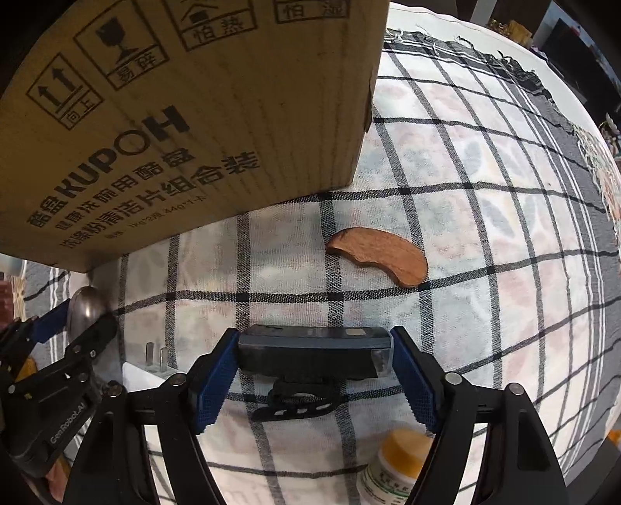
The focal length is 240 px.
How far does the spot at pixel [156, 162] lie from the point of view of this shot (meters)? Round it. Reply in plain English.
The camera sees the spot at pixel [156, 162] at a depth of 0.07 m.

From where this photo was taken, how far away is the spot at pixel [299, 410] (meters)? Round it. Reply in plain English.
From the viewpoint of this photo, the spot at pixel [299, 410] is 0.11 m away.

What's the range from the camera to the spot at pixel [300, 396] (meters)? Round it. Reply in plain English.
The spot at pixel [300, 396] appears at a camera distance of 0.11 m.

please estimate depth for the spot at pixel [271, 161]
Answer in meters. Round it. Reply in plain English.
The distance from the camera to the spot at pixel [271, 161] is 0.09 m.

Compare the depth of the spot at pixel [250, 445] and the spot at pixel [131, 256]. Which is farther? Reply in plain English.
Of the spot at pixel [250, 445] and the spot at pixel [131, 256], the one with the larger depth is the spot at pixel [131, 256].

